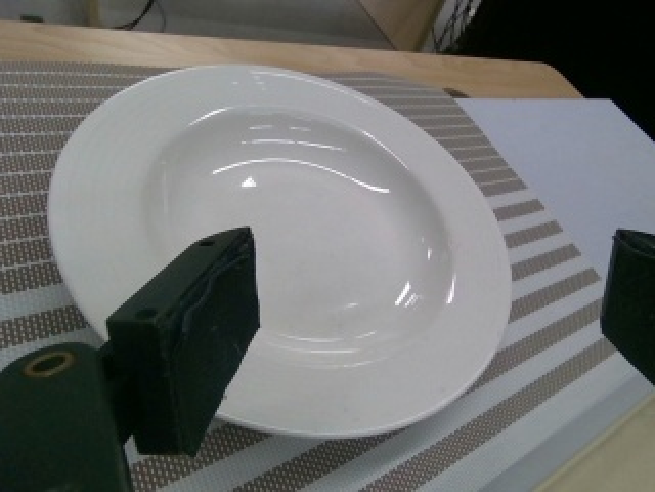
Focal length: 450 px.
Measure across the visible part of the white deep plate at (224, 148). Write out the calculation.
Real span: about 20.1 cm
Edges: (90, 116), (475, 377)
Span in the image = sqrt((475 - 90)^2 + (377 - 116)^2) = 465 px
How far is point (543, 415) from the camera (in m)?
0.235
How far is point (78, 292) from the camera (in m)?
0.147
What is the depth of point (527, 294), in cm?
28.7
